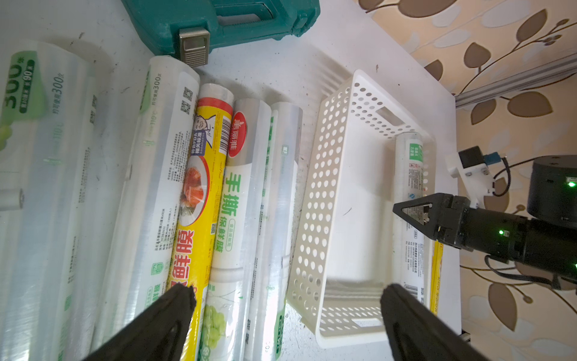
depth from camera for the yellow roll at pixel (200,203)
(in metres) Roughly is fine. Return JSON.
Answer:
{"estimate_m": 0.21}
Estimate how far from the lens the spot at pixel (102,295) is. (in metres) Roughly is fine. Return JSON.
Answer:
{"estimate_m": 0.17}
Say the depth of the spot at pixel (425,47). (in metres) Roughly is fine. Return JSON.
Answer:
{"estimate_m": 0.55}
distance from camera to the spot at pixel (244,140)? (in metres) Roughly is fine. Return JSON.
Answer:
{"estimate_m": 0.23}
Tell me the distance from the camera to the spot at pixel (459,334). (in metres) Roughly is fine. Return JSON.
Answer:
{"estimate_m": 0.59}
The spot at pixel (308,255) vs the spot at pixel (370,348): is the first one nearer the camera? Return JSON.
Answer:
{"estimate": true}
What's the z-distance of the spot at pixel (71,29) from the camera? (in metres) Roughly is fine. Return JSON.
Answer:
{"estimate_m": 0.19}
